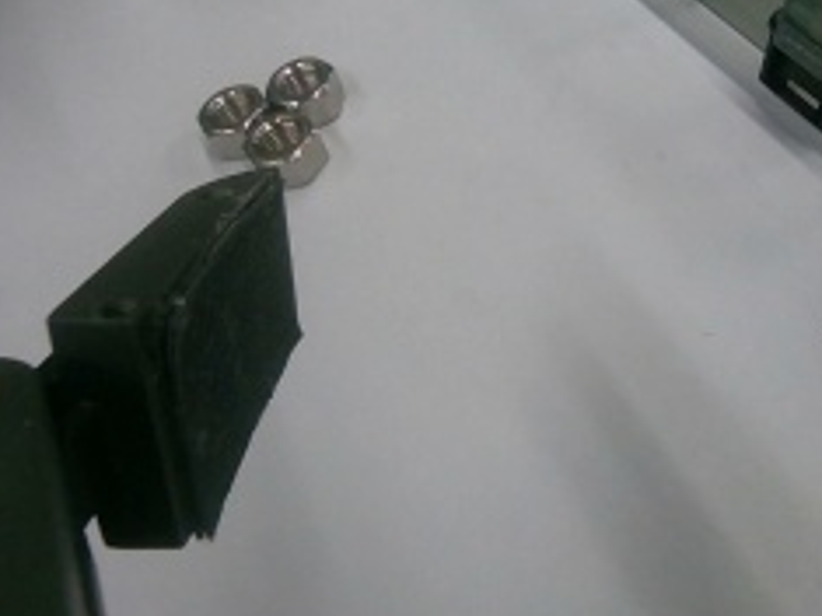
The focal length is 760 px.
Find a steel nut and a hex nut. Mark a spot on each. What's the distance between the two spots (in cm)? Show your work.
Steel nut: pixel (285, 145), depth ≈ 22.1 cm
Hex nut: pixel (229, 110), depth ≈ 23.2 cm
Offset across the image ≈ 2.4 cm
Depth offset = 23.2 - 22.1 = 1.1 cm
Distance = sqrt(offset across the image^2 + depth offset^2) = sqrt(2.4^2 + 1.1^2) = 2.6 cm
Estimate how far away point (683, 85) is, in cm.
22.5
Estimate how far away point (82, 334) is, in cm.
6.6
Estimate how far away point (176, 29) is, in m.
0.281
